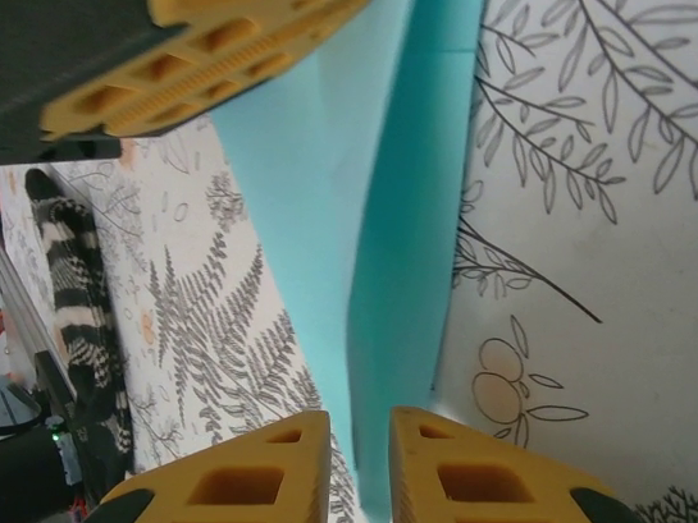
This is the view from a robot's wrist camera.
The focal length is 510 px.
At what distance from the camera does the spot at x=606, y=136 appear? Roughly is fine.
approximately 7cm
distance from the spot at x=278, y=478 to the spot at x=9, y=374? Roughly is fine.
approximately 71cm
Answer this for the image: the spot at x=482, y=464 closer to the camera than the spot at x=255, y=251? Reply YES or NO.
YES
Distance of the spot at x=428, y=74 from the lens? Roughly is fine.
approximately 9cm
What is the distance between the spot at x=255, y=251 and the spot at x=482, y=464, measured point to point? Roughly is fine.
approximately 9cm
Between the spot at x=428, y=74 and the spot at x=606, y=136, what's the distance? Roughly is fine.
approximately 3cm
